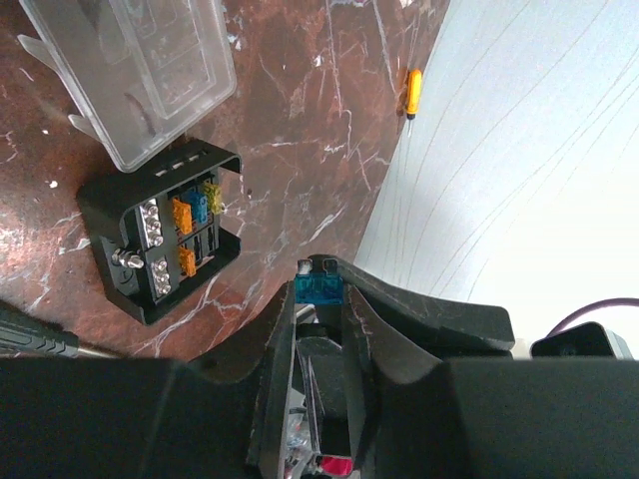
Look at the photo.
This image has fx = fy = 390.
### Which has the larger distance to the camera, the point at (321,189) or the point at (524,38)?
point at (524,38)

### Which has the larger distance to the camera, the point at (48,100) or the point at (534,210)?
point at (534,210)

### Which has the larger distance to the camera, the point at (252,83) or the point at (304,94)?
point at (304,94)

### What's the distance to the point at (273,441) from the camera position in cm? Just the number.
6.3

